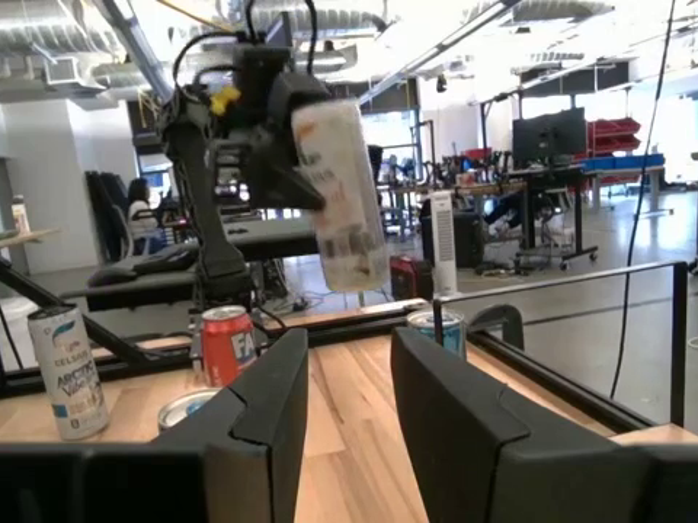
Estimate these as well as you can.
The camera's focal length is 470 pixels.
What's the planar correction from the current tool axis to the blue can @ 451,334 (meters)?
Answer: right: 0.114 m / down: 0.150 m
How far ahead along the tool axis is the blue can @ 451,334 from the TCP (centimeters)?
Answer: 27.5 cm
